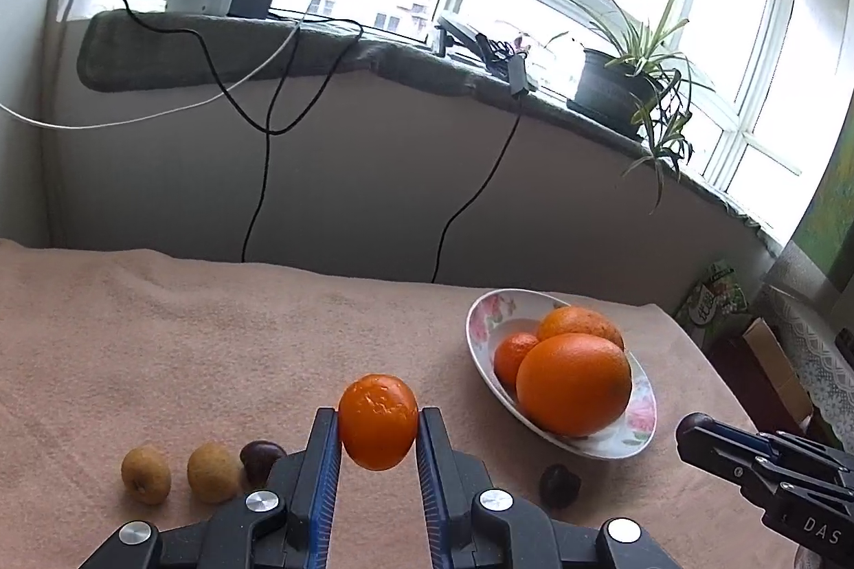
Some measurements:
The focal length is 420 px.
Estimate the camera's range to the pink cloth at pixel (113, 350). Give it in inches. Roughly 9.1 in.
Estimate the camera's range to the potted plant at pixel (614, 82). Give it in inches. Roughly 19.8 in.
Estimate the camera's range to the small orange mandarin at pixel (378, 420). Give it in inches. Roughly 4.3 in.
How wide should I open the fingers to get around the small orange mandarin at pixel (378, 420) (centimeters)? Roughly 2.2 cm.
